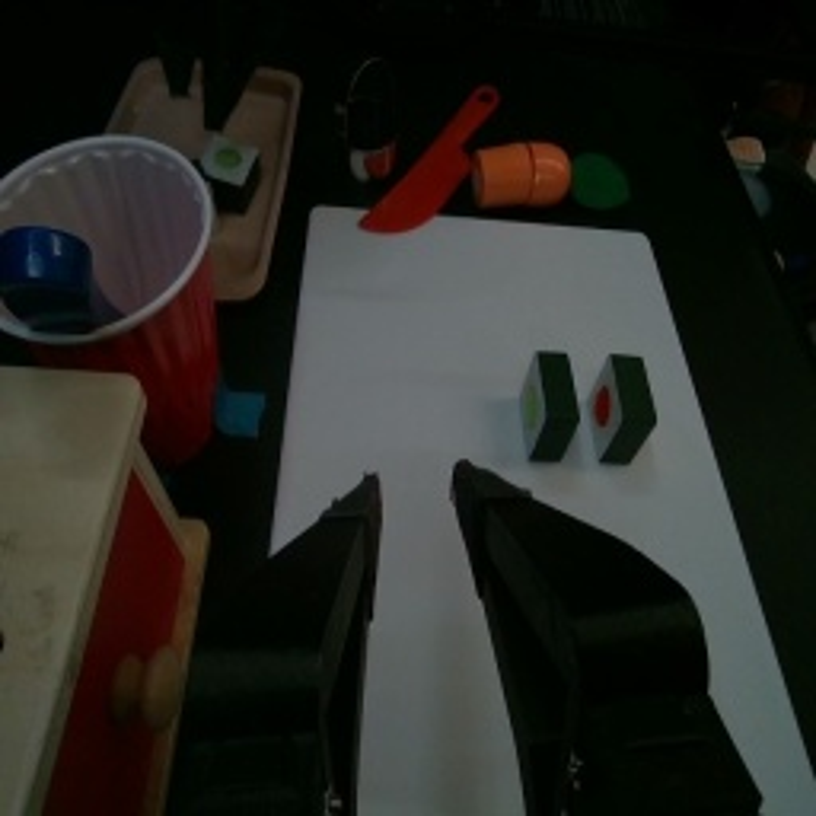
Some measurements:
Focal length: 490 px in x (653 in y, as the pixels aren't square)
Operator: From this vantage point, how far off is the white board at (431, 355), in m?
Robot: Around 0.301 meters
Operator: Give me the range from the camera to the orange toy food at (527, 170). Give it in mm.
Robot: Around 347 millimeters
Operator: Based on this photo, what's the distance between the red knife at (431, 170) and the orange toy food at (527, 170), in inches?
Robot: Around 2.9 inches
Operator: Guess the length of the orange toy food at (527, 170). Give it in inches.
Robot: Around 2.9 inches
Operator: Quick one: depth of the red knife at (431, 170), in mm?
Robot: Around 377 millimeters
